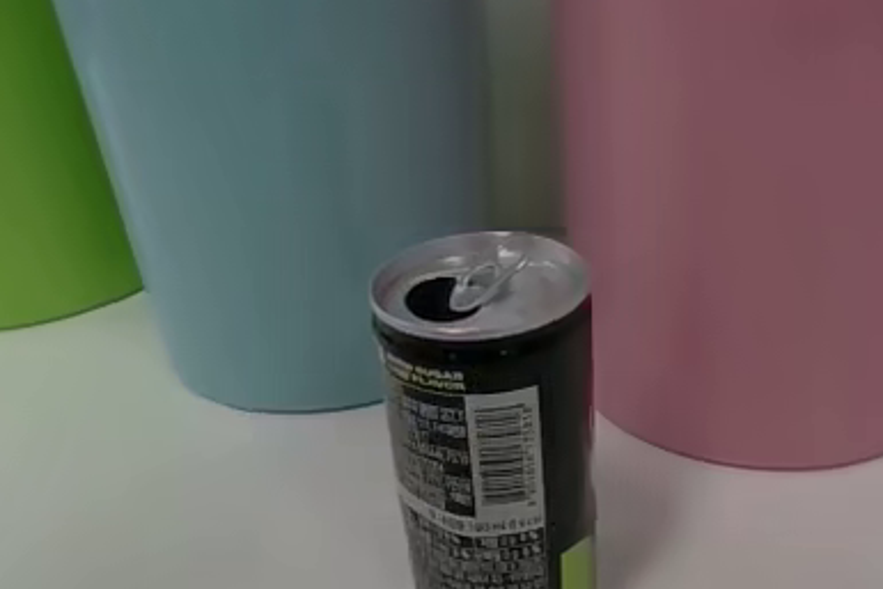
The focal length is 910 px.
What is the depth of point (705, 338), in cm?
28.8
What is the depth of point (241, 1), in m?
0.271
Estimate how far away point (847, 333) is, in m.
0.276
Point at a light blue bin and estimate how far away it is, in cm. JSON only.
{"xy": [267, 3], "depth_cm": 27.3}
